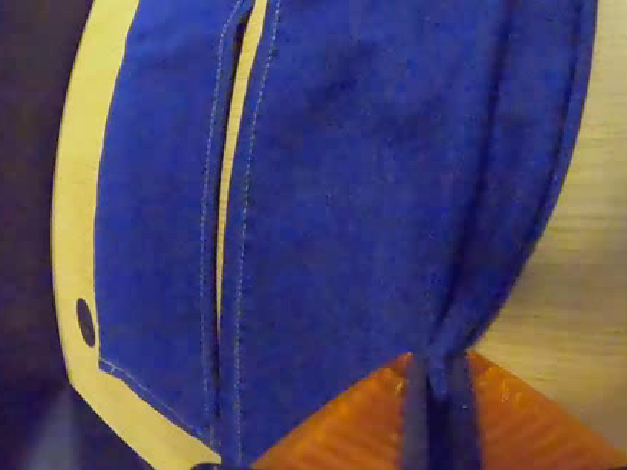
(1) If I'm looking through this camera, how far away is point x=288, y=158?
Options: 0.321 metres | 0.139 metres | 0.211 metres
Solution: 0.211 metres
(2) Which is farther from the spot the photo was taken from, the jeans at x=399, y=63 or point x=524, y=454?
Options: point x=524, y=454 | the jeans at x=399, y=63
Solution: the jeans at x=399, y=63
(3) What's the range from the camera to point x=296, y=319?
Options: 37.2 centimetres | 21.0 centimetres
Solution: 21.0 centimetres
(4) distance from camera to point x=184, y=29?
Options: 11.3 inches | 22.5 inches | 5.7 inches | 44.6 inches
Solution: 11.3 inches
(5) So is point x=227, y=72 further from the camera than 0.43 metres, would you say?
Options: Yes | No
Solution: No
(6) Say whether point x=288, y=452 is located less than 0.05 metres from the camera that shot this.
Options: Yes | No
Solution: No
